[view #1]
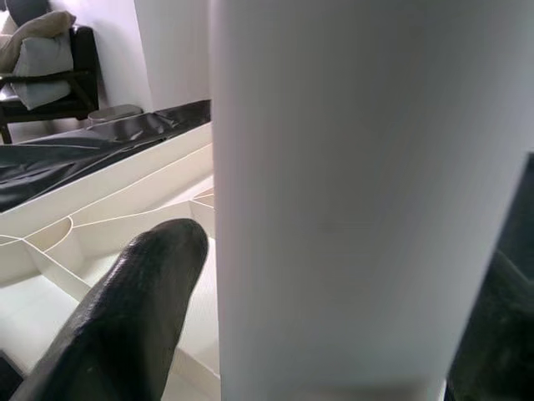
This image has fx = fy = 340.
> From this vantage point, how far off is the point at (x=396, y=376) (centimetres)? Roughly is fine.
6
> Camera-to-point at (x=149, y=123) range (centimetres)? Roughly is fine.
55
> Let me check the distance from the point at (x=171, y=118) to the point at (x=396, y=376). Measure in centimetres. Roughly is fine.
60
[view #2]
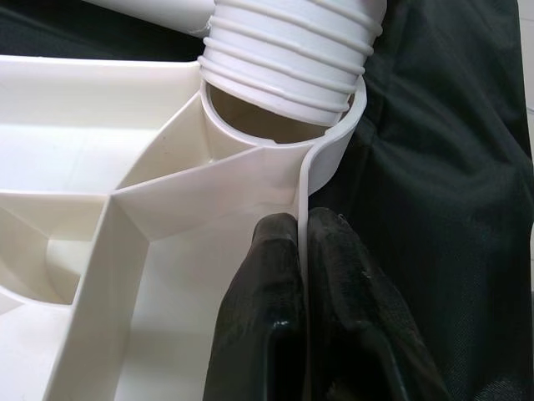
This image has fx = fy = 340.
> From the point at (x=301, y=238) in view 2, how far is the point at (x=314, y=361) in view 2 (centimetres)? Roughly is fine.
3
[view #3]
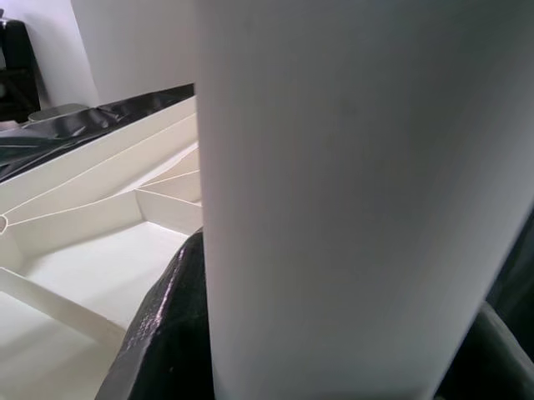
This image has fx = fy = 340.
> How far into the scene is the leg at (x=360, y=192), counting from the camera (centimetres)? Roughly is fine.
5
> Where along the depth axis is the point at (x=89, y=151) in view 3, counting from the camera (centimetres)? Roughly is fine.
34
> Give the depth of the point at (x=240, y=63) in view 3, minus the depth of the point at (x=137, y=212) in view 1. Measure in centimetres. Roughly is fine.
-24
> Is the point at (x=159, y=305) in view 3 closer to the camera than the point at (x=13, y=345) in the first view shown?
yes
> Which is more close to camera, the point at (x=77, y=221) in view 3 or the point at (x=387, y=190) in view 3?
point at (x=387, y=190) in view 3
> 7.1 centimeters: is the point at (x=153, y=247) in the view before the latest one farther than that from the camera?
yes
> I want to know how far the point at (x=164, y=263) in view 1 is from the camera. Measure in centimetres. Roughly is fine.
7
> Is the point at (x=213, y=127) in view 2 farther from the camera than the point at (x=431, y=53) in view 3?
yes
